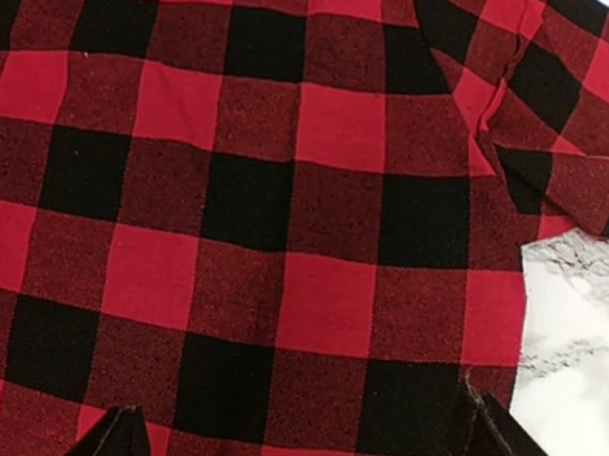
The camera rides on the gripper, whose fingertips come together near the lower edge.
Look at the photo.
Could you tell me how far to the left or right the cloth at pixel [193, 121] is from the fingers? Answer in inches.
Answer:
1.6 inches left.
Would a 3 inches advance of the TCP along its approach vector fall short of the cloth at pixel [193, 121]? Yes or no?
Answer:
Yes.
